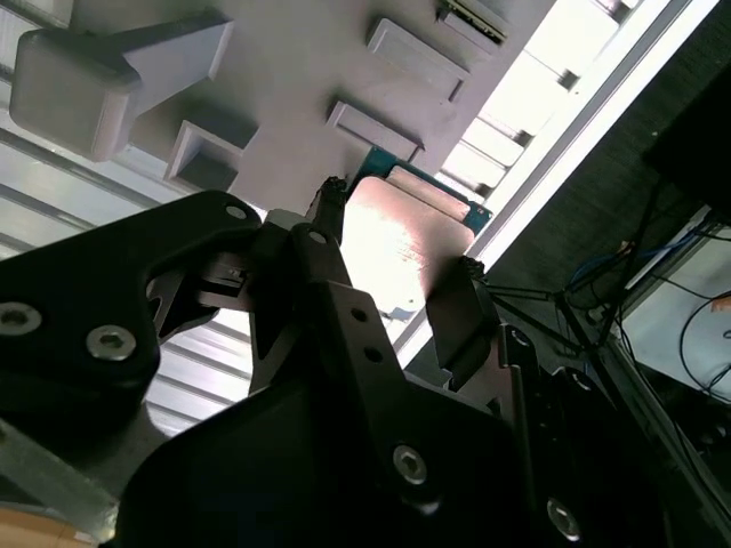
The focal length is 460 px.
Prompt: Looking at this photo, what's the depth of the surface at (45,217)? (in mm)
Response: 310 millimetres from the camera.

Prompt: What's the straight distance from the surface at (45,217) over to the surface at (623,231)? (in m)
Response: Estimated: 1.323 metres.

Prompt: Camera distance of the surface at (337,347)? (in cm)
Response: The surface at (337,347) sits about 7.7 centimetres away.

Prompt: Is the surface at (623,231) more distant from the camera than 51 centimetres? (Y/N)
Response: Y.

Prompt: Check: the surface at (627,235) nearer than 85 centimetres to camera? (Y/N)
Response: N.

